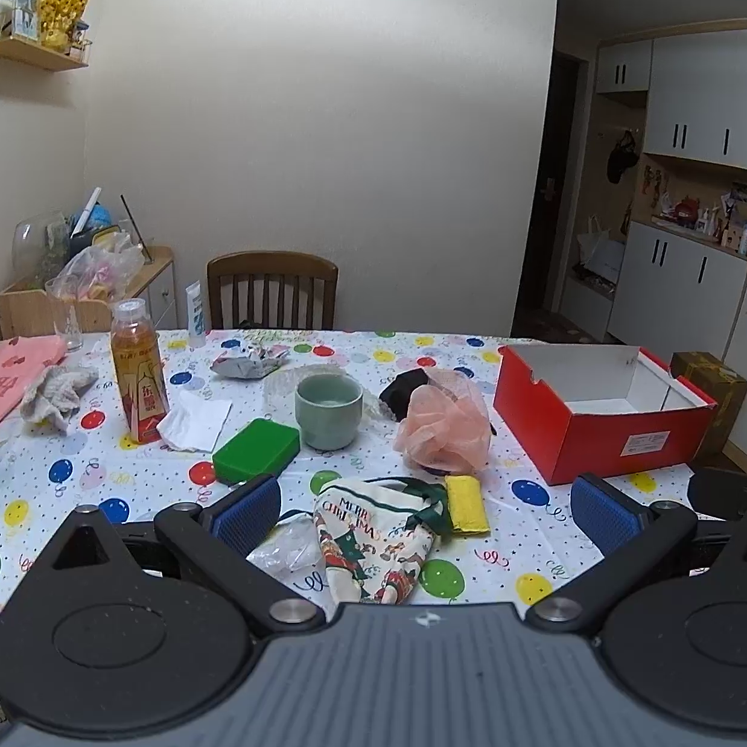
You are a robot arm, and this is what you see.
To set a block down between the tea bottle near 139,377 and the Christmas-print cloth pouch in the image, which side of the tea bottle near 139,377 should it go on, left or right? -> Right
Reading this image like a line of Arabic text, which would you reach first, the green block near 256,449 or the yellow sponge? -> The yellow sponge
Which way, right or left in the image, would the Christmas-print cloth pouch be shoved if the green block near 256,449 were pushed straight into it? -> Right
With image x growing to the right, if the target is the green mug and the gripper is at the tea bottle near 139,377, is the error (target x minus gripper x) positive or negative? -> Positive
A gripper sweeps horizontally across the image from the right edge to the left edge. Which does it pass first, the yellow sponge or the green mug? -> The yellow sponge
